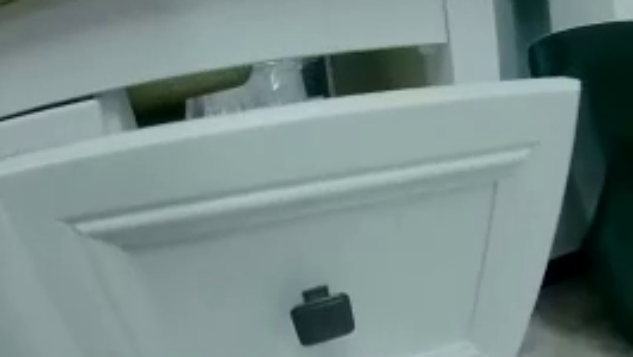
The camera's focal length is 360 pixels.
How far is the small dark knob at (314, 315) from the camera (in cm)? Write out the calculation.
Actual size ≈ 3.0 cm
Endpoints: (294, 323), (350, 304)
Size in pixels = sqrt((350 - 294)^2 + (323 - 304)^2) = 59 px
Depth = focal length * actual size / size in pixels = 360 * 3.0 / 59 = 18.3 cm
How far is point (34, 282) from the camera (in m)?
0.30
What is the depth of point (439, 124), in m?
0.15
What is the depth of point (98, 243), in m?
0.15
